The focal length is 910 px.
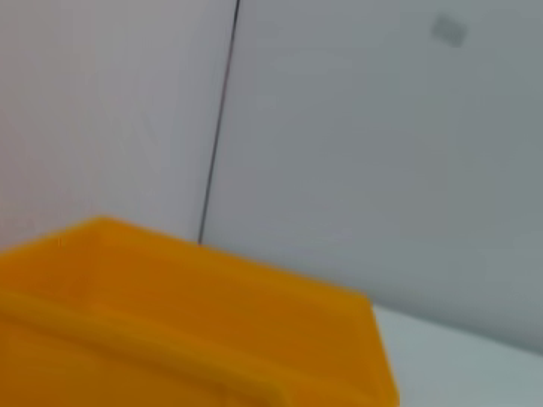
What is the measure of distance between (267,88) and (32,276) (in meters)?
0.41

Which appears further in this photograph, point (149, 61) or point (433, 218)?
point (433, 218)

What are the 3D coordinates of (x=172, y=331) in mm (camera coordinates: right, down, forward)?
(-61, 80, 566)

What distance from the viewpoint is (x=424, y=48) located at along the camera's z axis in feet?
2.67

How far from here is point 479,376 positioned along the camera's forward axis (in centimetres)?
73.0

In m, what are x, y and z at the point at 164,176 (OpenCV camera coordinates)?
(-0.093, -0.023, 0.814)

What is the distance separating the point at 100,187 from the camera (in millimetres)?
710

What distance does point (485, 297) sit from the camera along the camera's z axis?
0.84 meters

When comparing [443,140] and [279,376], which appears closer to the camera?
[279,376]

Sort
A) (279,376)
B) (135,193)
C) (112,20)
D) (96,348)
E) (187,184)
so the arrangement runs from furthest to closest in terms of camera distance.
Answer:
(187,184) → (135,193) → (112,20) → (279,376) → (96,348)

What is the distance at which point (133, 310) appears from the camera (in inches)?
22.58

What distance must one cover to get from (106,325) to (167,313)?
13.5 centimetres

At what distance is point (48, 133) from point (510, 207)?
0.41 metres

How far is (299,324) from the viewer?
0.54m

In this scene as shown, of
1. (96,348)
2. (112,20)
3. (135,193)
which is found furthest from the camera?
(135,193)

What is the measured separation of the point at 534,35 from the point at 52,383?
518 millimetres

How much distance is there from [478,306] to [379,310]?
9.4 centimetres

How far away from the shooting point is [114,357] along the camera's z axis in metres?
0.44

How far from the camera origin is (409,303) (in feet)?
2.83

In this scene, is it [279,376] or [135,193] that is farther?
[135,193]

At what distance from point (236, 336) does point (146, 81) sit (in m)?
0.27

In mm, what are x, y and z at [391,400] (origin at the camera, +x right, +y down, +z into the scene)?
(71, 117, 529)

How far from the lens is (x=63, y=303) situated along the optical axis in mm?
551
